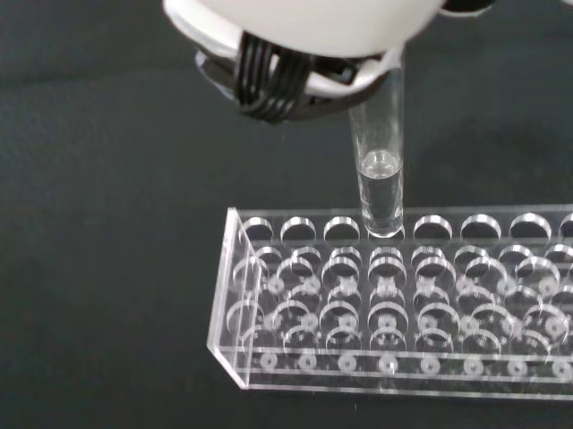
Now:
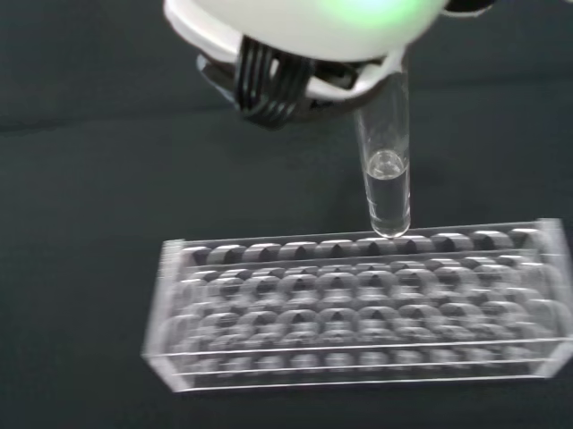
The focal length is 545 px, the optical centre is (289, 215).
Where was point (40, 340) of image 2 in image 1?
[83, 319]
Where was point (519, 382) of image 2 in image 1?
out of view
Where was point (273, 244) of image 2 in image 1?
[350, 221]
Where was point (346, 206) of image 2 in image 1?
[435, 178]
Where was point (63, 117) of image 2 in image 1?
[112, 72]
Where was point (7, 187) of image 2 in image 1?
[51, 147]
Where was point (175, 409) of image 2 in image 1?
[234, 409]
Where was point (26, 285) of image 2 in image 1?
[69, 257]
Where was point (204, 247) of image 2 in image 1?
[271, 221]
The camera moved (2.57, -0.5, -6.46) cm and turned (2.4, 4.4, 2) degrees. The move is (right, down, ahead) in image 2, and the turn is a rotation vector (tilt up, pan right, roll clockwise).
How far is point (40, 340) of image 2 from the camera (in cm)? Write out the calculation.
Same point in image 1: (83, 319)
Lens distortion: small
Without the rotation = (83, 319) rotated by (-2.4, -4.4, -2) degrees = (36, 355)
Shift in y = 355 - 340 = 15 px
Pixels from centre = 355 - 215 = 140 px
Depth = (focal length · move down - pixels from centre · move ahead) / shift = (545 · (-0.5) - 140 · (-6.46)) / 15 = (-272.5 - (-904.4)) / 15 = 631.9 / 15 = 42.1 cm
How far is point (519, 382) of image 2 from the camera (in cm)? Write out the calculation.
Same point in image 1: out of view, so can't triangulate
Depth by eye ≈ 37.1 cm
